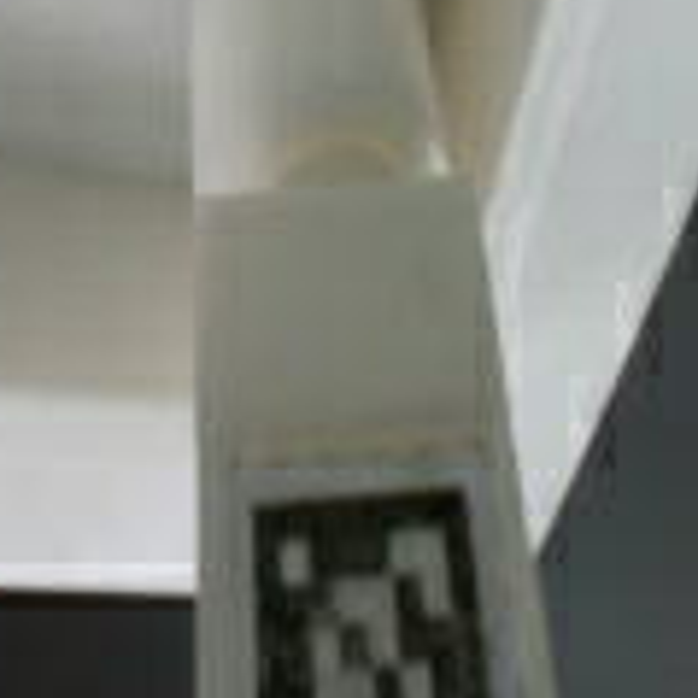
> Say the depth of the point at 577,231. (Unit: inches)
Estimated at 4.8 inches.
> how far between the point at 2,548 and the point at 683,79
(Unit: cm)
Around 9.9 centimeters, point to point.
